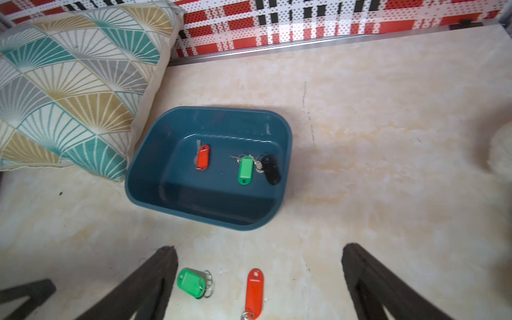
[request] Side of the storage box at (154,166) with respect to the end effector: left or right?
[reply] Left
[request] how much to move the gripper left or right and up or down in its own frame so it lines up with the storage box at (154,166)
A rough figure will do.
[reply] 19 centimeters left / 7 centimeters down
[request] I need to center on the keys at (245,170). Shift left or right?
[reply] Left
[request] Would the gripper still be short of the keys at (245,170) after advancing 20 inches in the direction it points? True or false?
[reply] False
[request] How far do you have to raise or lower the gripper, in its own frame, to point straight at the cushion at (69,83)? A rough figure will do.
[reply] 6 centimeters up
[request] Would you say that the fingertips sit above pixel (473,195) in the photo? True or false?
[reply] False
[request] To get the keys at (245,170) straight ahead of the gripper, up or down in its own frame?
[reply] Down
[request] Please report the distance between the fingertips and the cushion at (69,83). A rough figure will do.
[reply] 38 centimeters
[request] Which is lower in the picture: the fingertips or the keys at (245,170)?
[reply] The fingertips
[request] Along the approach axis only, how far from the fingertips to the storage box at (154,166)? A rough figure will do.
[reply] 21 centimeters
